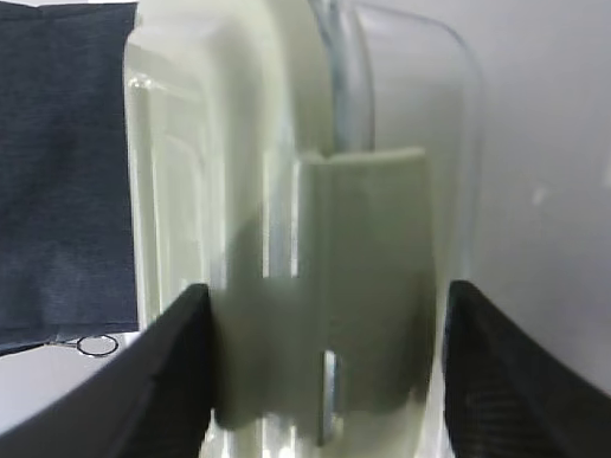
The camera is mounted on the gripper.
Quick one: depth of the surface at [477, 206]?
13.0 cm
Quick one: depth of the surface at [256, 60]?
8.8 cm
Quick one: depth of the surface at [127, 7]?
43.1 cm
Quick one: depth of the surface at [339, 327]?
9.7 cm
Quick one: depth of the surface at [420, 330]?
10.5 cm
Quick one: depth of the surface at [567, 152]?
10.8 cm
